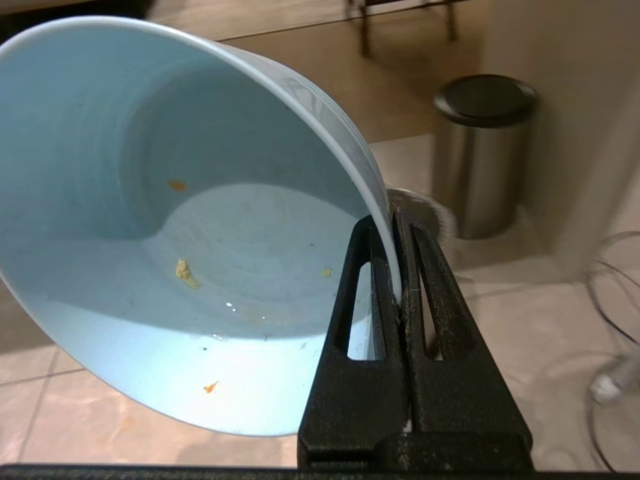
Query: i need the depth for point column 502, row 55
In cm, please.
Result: 98.7cm.
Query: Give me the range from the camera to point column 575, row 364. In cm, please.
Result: 75.5cm.
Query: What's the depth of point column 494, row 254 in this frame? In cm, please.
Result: 95.6cm.
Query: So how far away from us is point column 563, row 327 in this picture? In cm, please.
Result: 80.9cm.
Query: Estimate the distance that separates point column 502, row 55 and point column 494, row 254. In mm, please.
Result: 474mm.
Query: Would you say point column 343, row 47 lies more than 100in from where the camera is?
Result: No.
